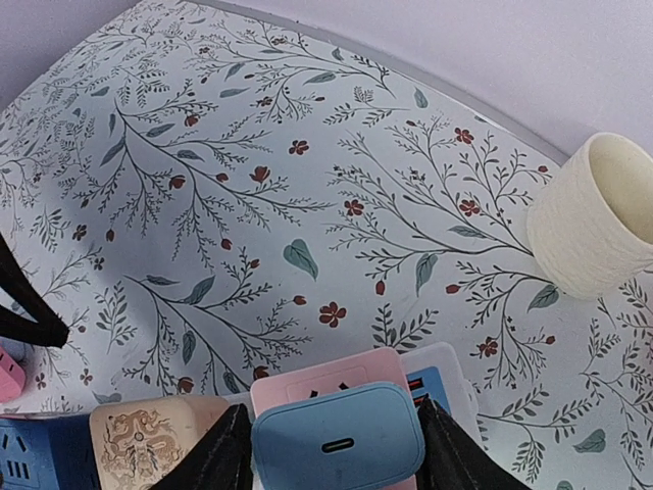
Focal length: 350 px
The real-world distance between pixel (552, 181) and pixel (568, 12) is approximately 5.8 inches.
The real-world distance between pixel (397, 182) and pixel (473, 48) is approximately 6.7 inches.
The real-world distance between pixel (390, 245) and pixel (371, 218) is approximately 1.0 inches.
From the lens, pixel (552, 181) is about 8.5 inches away.
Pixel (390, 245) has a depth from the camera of 9.5 inches.
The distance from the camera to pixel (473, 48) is 11.2 inches.
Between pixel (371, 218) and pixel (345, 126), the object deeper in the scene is pixel (345, 126).
